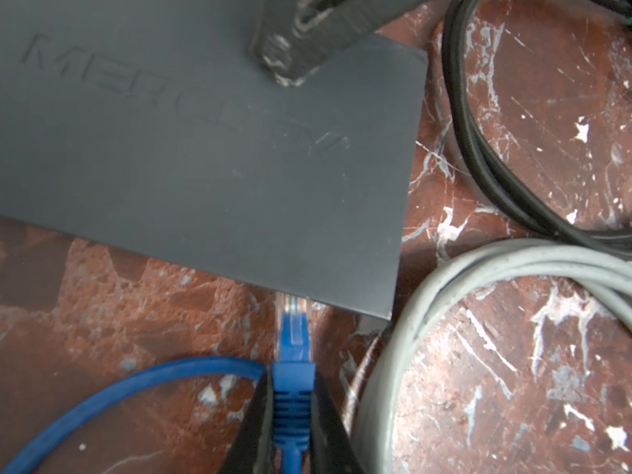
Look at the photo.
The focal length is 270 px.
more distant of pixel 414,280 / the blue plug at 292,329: Pixel 414,280.
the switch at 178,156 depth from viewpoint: 3.5 inches.
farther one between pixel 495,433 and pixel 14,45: Pixel 495,433.
